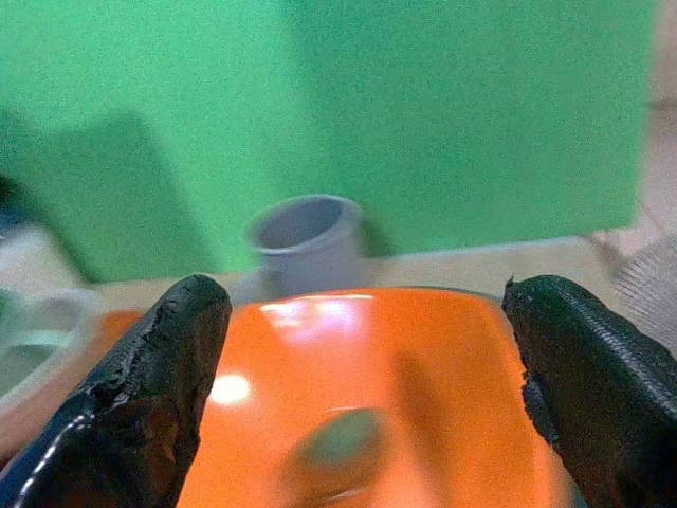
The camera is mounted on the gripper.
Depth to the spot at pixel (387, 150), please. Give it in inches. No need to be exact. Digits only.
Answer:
13
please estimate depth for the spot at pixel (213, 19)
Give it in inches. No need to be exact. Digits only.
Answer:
12
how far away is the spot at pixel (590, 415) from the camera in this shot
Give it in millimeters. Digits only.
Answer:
70
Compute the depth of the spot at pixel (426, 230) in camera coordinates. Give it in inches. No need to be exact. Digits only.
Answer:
14
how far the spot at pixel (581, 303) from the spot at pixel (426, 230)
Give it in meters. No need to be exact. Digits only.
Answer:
0.29
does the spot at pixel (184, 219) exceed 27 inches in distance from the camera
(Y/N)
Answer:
N.
